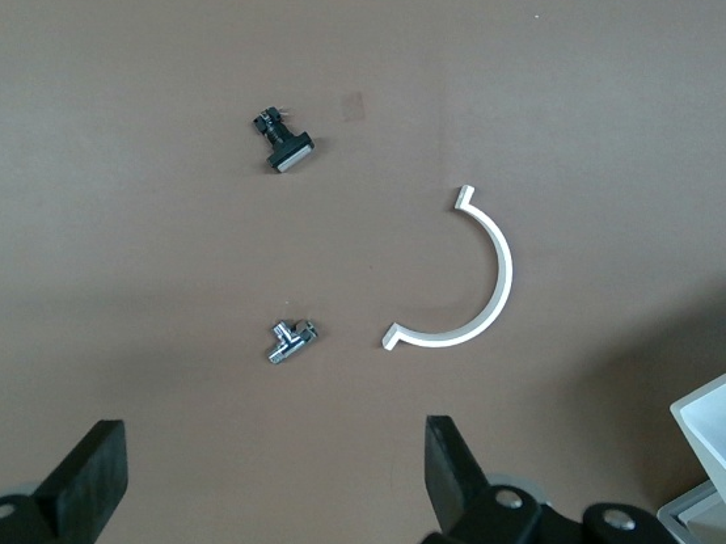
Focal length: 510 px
The gripper's remaining advance to be level with the white curved strip is 37.4 cm.
To center on the white curved strip, the arm must translate right.
